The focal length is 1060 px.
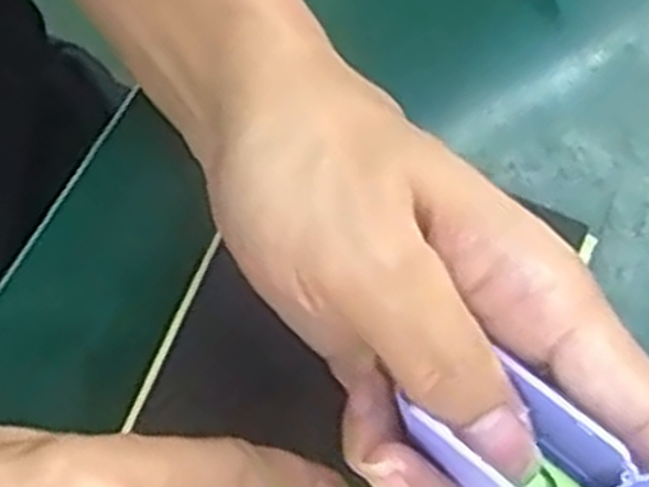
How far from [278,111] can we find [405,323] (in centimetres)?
6.1

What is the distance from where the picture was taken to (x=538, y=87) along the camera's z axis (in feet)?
1.114

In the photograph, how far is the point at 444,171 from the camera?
24.8cm

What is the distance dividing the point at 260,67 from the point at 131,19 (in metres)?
0.057

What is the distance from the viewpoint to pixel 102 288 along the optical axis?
340 mm

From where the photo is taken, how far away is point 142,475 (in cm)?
23.8

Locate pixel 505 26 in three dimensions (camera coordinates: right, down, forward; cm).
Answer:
(5.9, -7.1, 34.6)

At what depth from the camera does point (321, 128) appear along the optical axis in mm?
252

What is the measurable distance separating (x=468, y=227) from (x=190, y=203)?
12.0cm

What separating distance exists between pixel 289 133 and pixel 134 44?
0.250 ft

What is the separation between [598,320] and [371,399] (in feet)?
0.206

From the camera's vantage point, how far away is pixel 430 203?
245 millimetres

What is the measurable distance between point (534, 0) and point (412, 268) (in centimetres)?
15.1

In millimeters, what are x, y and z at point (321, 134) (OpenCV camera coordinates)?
(-1, -26, 251)

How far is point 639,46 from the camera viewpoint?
0.343 m

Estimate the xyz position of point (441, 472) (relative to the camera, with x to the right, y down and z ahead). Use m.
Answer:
(0.029, 0.057, 0.263)

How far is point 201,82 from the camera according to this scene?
0.285 m

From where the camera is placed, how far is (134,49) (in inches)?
12.04
